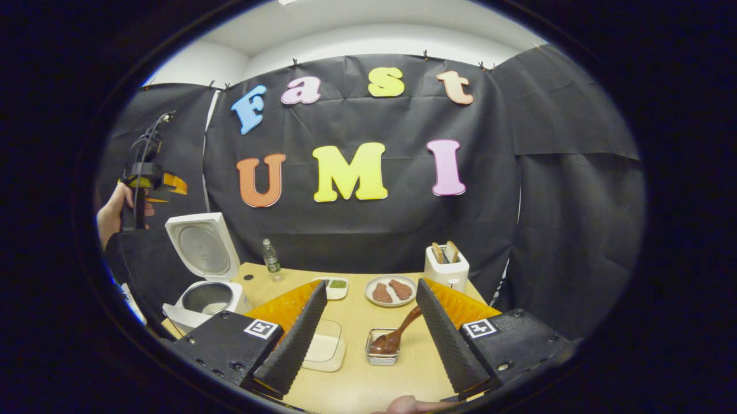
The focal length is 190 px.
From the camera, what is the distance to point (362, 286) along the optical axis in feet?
2.32

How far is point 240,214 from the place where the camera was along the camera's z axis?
2.841ft

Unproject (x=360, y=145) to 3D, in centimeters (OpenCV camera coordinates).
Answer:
(-4.7, -37.3, 86.5)

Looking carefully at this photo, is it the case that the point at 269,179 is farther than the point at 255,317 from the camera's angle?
Yes

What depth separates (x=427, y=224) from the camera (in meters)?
0.87

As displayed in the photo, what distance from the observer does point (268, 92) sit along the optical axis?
76.0 cm

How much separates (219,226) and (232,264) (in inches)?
5.50

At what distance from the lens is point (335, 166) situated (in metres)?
0.88

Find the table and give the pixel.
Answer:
(356, 386)

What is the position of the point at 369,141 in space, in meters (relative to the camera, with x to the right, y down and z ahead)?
(-0.001, -0.394, 0.863)

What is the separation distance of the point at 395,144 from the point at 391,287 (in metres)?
0.75

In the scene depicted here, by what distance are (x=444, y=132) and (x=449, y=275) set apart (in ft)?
2.57

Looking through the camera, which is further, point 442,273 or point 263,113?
point 263,113

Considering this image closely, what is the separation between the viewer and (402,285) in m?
0.67

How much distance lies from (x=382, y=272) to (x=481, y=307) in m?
0.87

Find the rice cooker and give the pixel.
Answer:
(206, 287)

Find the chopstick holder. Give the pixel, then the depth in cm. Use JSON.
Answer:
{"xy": [384, 348], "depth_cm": 29.5}

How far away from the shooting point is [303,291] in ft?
0.39

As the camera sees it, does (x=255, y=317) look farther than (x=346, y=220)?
No

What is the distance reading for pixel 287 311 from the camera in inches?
3.44
